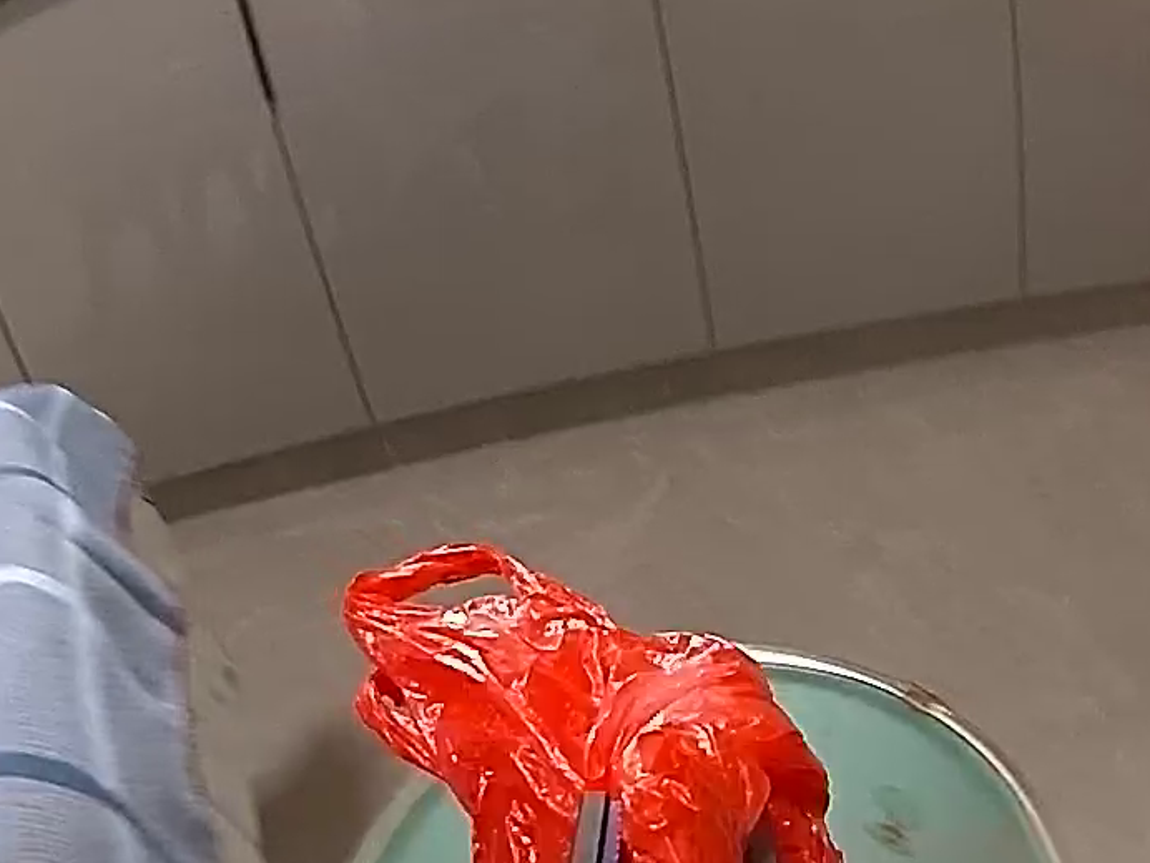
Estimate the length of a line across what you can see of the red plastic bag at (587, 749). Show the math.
True size ≈ 4.6 cm
Edge pixels: (473, 861), (703, 637)
Size in the image = √((703 − 473)² + (861 − 637)²) = 321 px
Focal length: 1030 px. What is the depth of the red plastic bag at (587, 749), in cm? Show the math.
Distance from the camera = focal length × true size / size in the image = 1030 × 4.6 / 321 = 14.8 cm
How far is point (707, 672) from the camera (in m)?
0.143
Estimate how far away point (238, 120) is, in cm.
98.0
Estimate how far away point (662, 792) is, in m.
0.106
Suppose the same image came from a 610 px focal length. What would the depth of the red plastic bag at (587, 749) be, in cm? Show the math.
Distance from the camera = focal length × true size / size in the image = 610 × 4.6 / 321 = 8.7 cm
